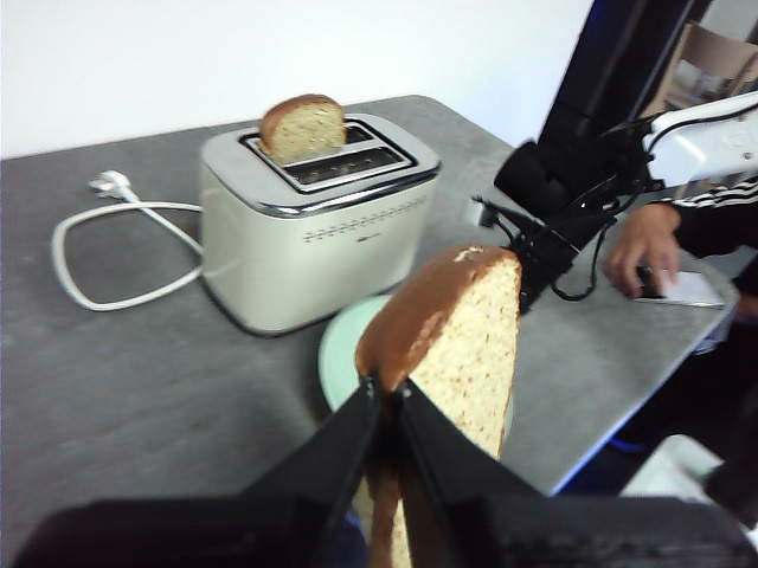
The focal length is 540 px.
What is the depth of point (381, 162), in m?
0.581
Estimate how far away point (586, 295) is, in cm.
78.1
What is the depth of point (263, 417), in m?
0.523
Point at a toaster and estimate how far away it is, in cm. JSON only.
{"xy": [312, 236], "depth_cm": 51.0}
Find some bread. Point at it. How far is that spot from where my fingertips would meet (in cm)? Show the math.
Where the fingertips would meet: at (387, 392), depth ≈ 13.3 cm
Bread: at (303, 127), depth ≈ 55.6 cm
Ahead = object depth − fingertip depth = 55.6 − 13.3 = 42.3 cm
Right of the fingertips ≈ -8.7 cm
Down from the fingertips ≈ -19.0 cm
Total distance = √(ahead² + right² + down²) = √(42.3² + (-8.7)² + (-19.0)²) = 47.2 cm
